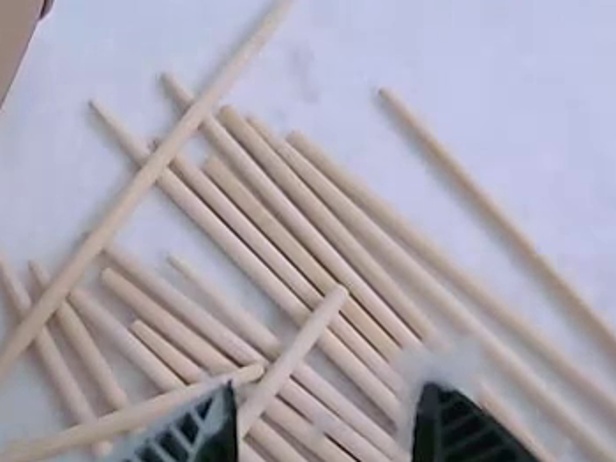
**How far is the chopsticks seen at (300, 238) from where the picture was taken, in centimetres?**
It's 21.5 cm away.

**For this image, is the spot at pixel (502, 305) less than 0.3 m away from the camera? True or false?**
true

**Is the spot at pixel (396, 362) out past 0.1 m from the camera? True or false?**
true

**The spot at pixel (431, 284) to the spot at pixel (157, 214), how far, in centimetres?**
I get 7.5 cm.

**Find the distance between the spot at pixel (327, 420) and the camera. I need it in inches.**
Depth: 7.8 in.

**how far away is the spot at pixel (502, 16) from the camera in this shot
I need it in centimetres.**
Around 25.0 cm.

